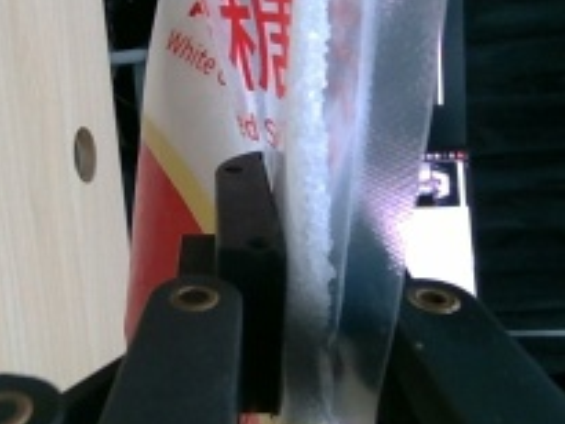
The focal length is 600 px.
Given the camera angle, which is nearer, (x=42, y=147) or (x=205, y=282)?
(x=205, y=282)

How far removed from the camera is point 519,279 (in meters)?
2.159

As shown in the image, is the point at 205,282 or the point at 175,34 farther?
the point at 175,34

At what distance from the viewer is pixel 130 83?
5.876 ft

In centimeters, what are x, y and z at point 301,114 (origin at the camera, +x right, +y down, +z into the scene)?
(0.2, -1.2, 7.3)

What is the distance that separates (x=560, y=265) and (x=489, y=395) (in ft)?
7.478

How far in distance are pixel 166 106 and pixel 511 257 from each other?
7.121 feet

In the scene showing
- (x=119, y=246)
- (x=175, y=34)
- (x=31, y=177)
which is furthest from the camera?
(x=119, y=246)

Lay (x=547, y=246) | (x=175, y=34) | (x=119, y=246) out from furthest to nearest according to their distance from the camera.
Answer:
(x=547, y=246)
(x=119, y=246)
(x=175, y=34)

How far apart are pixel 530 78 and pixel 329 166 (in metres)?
2.142

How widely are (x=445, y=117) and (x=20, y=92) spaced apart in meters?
1.558

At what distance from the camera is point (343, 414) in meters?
0.081

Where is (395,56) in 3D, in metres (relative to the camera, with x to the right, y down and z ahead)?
(0.013, -0.018, 0.068)

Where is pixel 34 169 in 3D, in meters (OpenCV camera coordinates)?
(-0.181, -0.031, 0.420)

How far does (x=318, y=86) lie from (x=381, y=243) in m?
0.020

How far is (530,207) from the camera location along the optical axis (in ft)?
6.911

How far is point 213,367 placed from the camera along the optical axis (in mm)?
62

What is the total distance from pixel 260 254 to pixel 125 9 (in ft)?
6.339

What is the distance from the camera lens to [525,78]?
201.3cm

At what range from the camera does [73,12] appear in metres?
0.494

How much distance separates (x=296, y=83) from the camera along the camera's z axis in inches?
2.86

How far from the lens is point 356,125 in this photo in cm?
7.0
